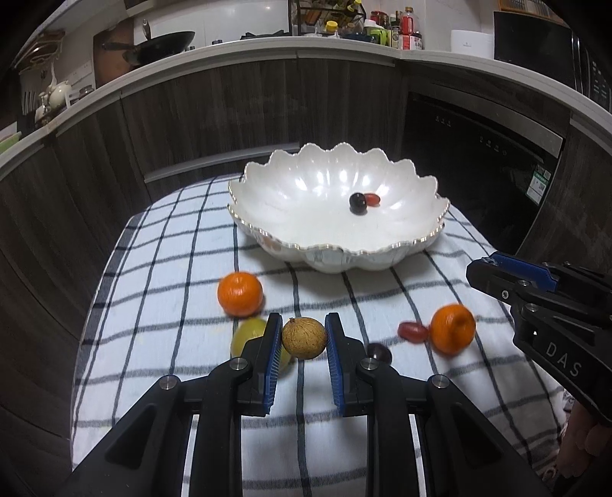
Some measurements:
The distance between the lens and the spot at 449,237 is 29.2 centimeters.
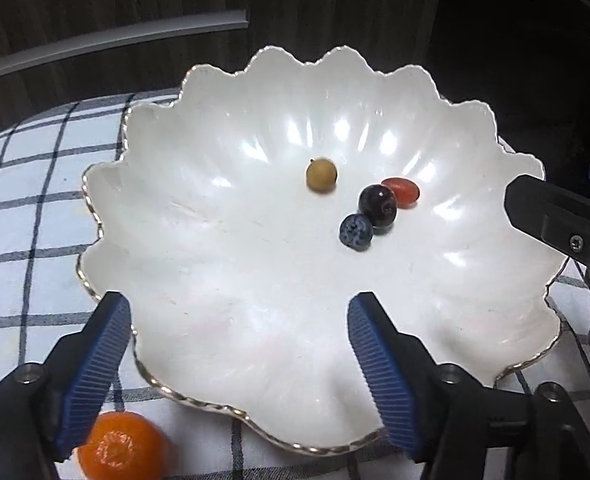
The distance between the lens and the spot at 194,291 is 21.8 centimeters.
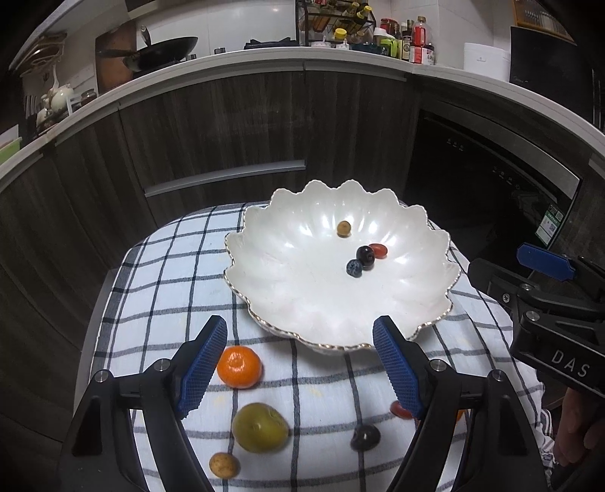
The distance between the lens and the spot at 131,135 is 51.6 centimeters.
